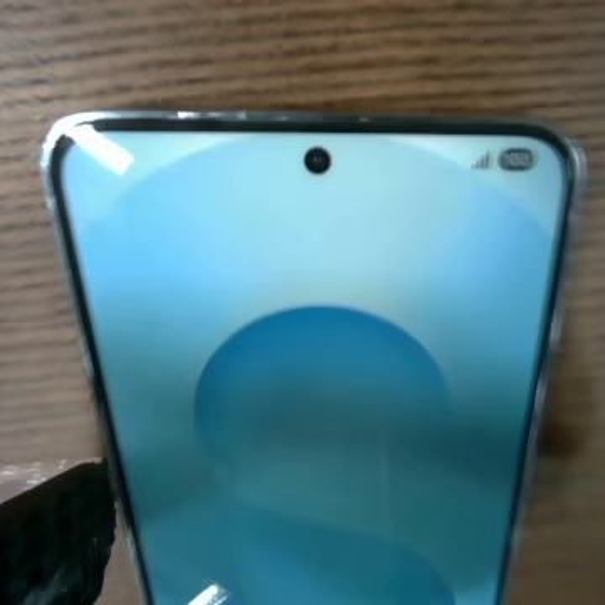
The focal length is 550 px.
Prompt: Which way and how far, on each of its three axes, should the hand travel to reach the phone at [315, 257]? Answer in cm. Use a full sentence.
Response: Your fingertips get to the phone if you move the hand 0.8 centimeters to the left, 4.3 centimeters up and 0.4 centimeters forward.

